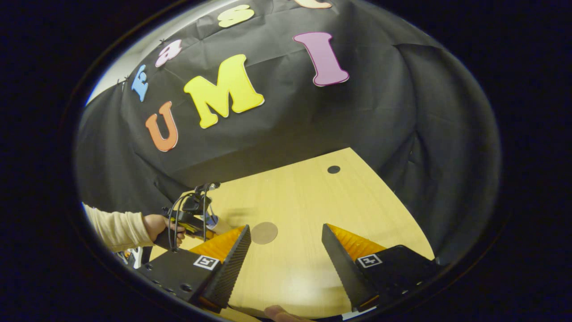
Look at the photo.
<question>Let me know the depth of the point at (x=347, y=138).</question>
<answer>Around 65.7 centimeters</answer>
<question>Find the depth of the point at (x=218, y=204).</question>
<answer>Around 61.6 centimeters</answer>
<question>How much is the distance from the point at (x=265, y=194) to the point at (x=347, y=138)?</question>
<answer>Around 48.9 centimeters</answer>
<question>How far does the point at (x=379, y=120) sit from the point at (x=273, y=167)?</question>
<answer>Around 62.0 centimeters</answer>
<question>So how far away from us is the point at (x=265, y=194) in this picture?</question>
<answer>Around 59.1 centimeters</answer>
